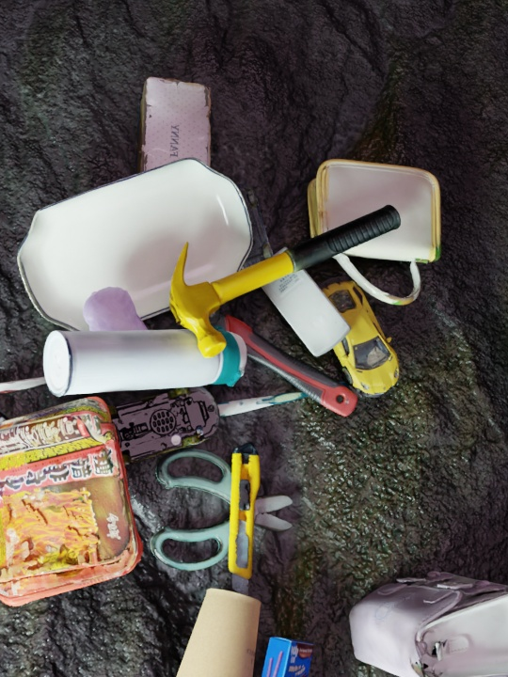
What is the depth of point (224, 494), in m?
0.974
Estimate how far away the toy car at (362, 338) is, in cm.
104.6
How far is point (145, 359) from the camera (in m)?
0.901
